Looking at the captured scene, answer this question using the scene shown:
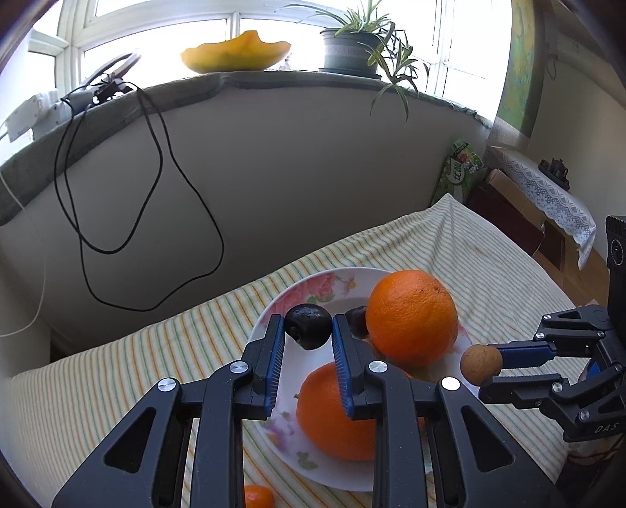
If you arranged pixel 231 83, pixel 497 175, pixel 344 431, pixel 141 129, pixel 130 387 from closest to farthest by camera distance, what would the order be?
pixel 344 431, pixel 130 387, pixel 141 129, pixel 231 83, pixel 497 175

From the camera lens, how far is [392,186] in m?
0.61

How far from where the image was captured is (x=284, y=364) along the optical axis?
0.16 m

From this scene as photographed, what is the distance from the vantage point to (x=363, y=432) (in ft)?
0.30

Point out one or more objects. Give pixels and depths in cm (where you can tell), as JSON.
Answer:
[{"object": "lace cloth", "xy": [544, 192]}, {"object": "pale wall", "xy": [313, 187], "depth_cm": 46.0}, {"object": "curved grey sill", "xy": [234, 84], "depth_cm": 25.2}, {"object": "yellow bowl", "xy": [236, 53]}, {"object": "white-framed window", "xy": [164, 35]}, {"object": "dark fruit", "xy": [307, 326], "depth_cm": 11.1}]

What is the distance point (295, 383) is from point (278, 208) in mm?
347

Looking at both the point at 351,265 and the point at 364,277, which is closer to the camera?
the point at 364,277

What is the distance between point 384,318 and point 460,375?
91mm

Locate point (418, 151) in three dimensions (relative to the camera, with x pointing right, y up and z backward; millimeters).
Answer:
(313, 308, -580)

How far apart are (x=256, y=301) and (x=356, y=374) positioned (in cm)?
15.7

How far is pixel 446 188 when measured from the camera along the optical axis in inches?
28.76

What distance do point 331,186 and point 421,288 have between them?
0.39 m

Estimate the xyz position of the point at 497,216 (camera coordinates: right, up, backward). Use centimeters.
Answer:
(63.7, 14.6, -61.4)

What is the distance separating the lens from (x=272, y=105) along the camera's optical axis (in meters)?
0.31

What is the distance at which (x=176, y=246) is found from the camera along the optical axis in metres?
0.36

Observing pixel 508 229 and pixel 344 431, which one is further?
pixel 508 229

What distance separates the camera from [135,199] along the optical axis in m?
0.27

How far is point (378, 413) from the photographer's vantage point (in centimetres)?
6.3
